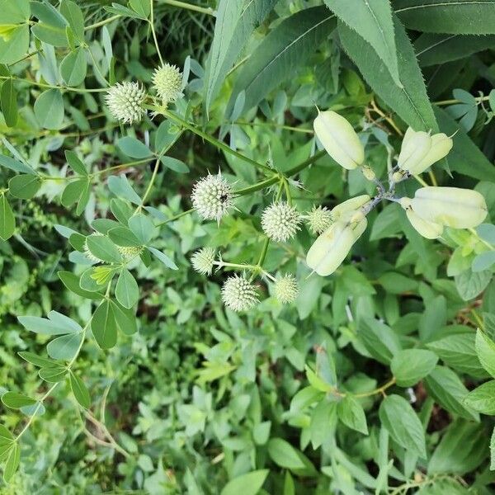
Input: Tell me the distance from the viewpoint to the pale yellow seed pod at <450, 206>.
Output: About 39.1 cm from the camera.
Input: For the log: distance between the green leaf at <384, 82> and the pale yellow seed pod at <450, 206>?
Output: I'd say 9.0 cm.
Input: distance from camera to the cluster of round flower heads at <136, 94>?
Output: I'd estimate 43.5 cm.
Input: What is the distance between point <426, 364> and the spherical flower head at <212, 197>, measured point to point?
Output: Close to 20.6 cm.
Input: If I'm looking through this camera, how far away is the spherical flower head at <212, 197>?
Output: The camera is 42.7 cm from the spherical flower head at <212, 197>.
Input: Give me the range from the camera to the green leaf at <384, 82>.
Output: I'd say 44.5 cm.
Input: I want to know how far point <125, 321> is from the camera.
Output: Somewhere near 46.1 cm.
